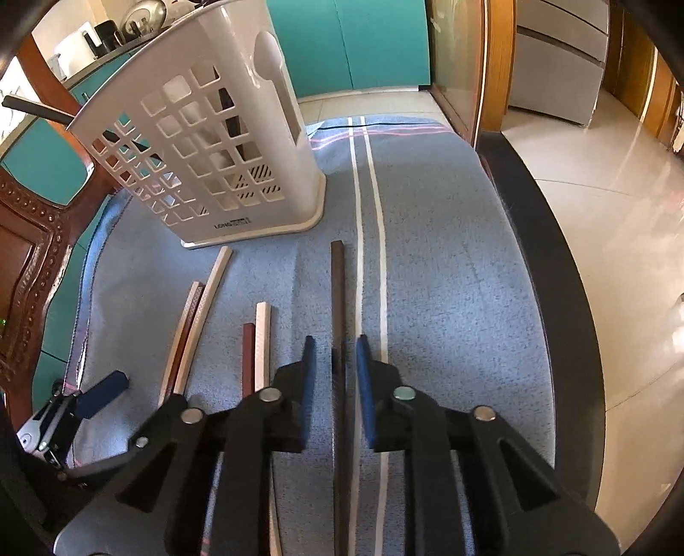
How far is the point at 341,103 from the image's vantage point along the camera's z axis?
44.97 inches

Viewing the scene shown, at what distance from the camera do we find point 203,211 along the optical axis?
6.67 inches

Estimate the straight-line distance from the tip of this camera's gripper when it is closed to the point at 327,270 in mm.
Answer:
50

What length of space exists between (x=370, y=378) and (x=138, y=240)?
26.9 cm

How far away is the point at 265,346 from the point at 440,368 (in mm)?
93

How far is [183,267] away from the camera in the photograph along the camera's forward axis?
0.193 metres

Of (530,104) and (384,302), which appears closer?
(384,302)

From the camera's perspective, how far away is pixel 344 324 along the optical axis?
5.45 inches

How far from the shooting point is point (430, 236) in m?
0.147

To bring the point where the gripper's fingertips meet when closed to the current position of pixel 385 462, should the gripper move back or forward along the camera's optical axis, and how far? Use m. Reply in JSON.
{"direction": "back", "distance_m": 0.031}

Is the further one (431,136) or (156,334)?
(431,136)

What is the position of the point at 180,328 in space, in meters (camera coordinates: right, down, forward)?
(-0.112, 0.036, 0.160)

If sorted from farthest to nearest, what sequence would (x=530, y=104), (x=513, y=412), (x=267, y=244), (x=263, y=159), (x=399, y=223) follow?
(x=530, y=104)
(x=267, y=244)
(x=399, y=223)
(x=263, y=159)
(x=513, y=412)

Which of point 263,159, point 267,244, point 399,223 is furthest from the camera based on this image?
point 267,244

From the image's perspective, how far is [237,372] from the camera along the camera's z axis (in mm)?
139

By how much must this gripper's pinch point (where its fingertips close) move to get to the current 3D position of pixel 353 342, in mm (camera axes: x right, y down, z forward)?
(7, -3, 3)

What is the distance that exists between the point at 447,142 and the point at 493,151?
0.866 meters

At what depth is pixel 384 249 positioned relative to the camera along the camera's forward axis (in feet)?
0.499

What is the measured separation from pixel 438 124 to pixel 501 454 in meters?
0.267

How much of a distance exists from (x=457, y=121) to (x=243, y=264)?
107.9 centimetres

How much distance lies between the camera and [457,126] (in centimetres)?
87.2

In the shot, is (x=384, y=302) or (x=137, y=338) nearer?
(x=384, y=302)

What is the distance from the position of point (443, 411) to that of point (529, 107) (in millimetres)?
1599

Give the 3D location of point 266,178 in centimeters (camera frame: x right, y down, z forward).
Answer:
(-4.2, -5.7, 14.2)

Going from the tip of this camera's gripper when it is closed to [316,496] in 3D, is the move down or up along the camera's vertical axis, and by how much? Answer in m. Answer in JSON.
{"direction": "down", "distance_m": 0.071}

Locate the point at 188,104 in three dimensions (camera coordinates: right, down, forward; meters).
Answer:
(-0.073, -0.084, 0.092)

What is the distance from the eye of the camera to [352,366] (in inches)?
5.00
